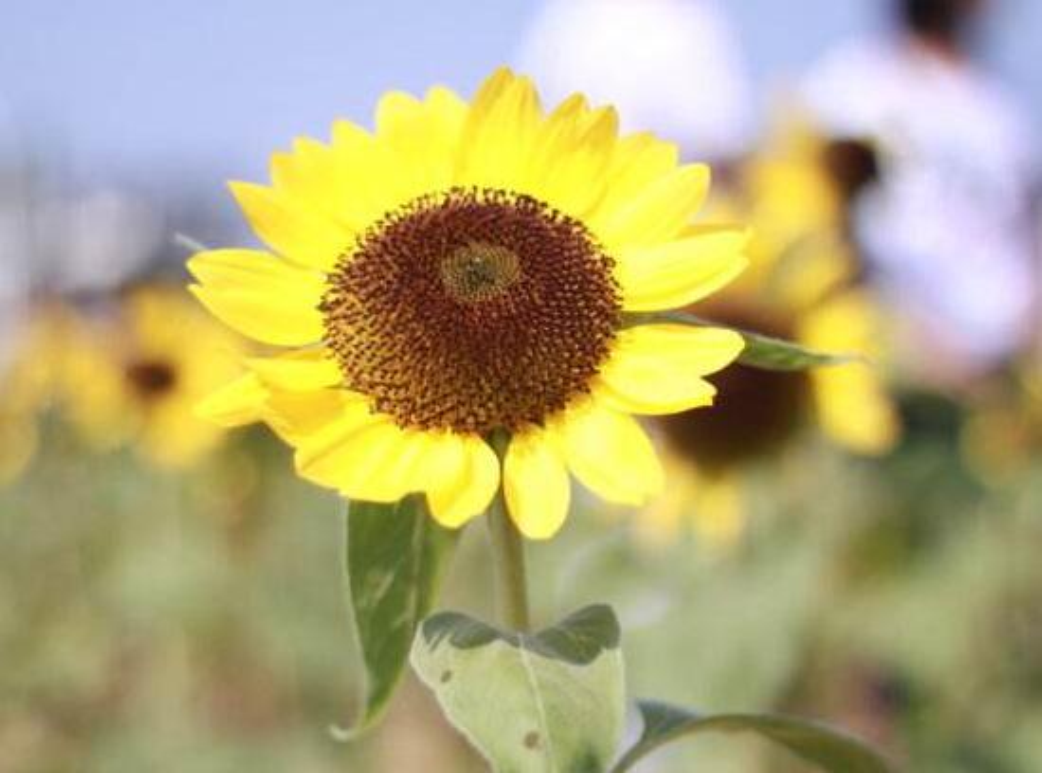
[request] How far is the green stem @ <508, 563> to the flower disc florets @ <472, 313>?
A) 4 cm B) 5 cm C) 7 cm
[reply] C) 7 cm
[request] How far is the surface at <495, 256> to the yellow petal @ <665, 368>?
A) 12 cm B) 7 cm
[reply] B) 7 cm
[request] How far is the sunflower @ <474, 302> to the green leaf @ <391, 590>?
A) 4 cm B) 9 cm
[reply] B) 9 cm
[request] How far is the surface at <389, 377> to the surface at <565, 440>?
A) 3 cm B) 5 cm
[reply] B) 5 cm
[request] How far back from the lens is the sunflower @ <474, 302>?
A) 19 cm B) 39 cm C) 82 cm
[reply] C) 82 cm
